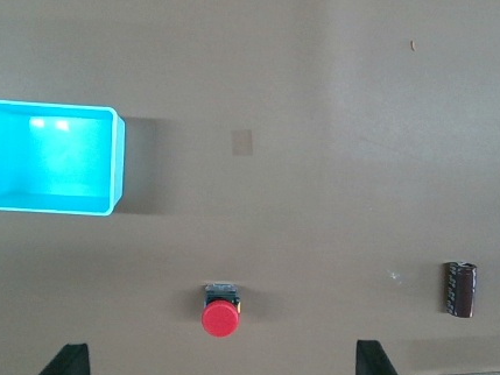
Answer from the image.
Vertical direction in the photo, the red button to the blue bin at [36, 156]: up.
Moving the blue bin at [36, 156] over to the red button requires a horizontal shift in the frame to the right.
